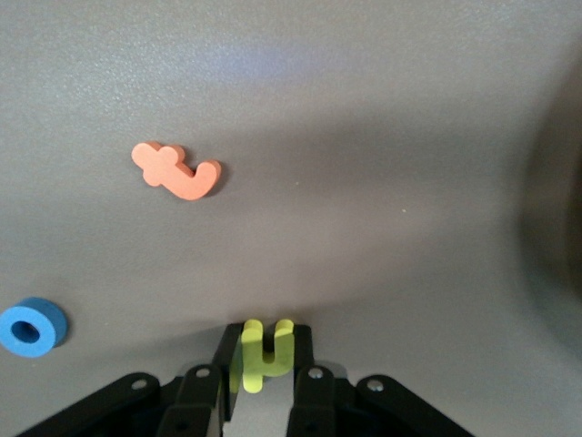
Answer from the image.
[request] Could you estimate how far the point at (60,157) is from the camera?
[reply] 135mm.
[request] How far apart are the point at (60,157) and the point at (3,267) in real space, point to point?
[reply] 57mm.
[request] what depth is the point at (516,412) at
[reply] 170mm.
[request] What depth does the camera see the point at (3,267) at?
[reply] 148mm.
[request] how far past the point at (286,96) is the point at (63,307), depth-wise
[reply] 24mm.
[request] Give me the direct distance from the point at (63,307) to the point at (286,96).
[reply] 132mm.
